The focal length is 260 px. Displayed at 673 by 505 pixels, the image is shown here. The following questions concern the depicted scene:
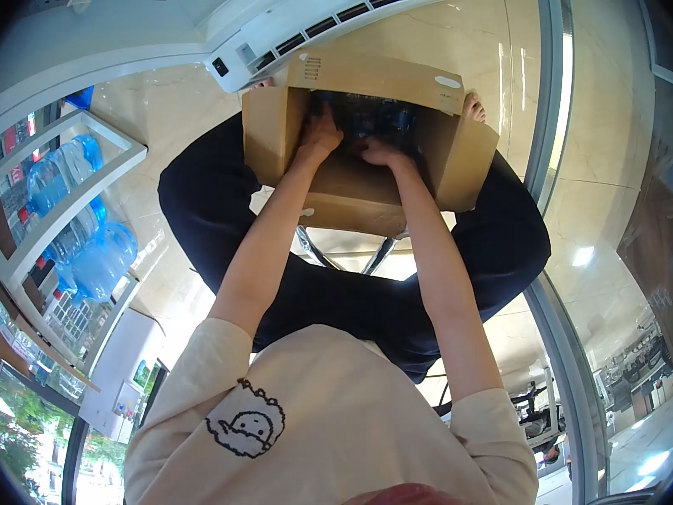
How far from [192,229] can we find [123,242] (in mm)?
1058

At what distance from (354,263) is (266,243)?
2.261ft

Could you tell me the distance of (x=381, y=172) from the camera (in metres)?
0.500

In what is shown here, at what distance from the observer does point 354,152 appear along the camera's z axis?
525mm

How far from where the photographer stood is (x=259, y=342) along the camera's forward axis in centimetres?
44.2

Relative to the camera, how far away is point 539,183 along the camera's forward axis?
31.2cm

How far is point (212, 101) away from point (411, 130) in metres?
0.579

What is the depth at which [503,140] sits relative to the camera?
0.622 meters

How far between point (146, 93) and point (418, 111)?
2.816ft

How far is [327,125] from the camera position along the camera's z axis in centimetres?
43.7

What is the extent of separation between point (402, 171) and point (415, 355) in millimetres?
319

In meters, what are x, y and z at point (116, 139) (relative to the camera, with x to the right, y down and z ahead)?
(-0.828, -0.422, 0.629)

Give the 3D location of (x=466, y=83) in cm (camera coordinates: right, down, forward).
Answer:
(35.1, -45.6, 52.0)

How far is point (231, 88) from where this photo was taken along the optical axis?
12.48 inches

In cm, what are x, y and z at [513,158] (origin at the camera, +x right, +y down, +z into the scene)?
(55.9, -29.8, 63.5)

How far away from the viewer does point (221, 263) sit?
0.336 metres

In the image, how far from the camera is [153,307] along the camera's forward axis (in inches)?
53.37
